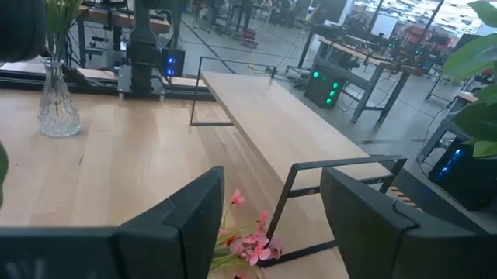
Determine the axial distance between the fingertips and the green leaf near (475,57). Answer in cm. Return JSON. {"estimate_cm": 8.9}
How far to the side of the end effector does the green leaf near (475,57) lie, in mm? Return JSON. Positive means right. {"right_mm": 149}
